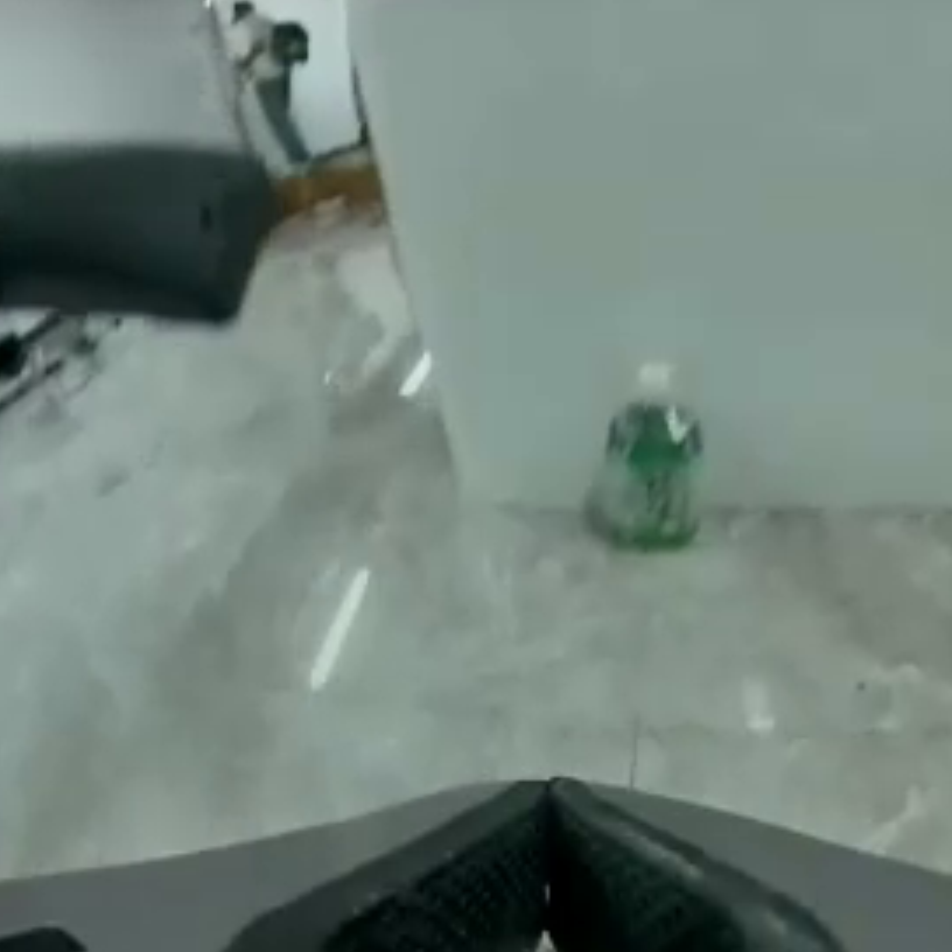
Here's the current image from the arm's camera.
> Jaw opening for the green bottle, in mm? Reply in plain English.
Maybe 96 mm.
